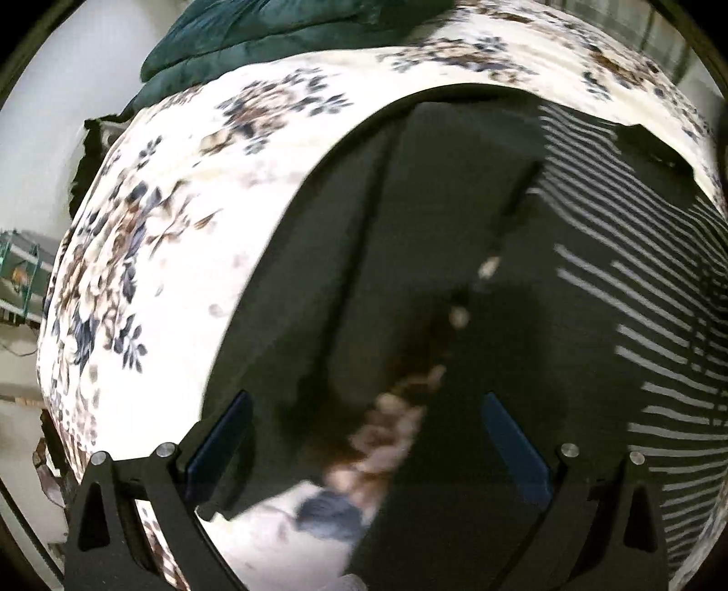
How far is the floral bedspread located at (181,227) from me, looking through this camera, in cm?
24.7
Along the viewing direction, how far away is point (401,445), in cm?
16.2
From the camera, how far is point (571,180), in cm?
20.6
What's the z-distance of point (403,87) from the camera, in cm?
27.7
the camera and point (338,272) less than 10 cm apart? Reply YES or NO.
NO
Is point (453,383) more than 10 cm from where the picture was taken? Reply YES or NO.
YES
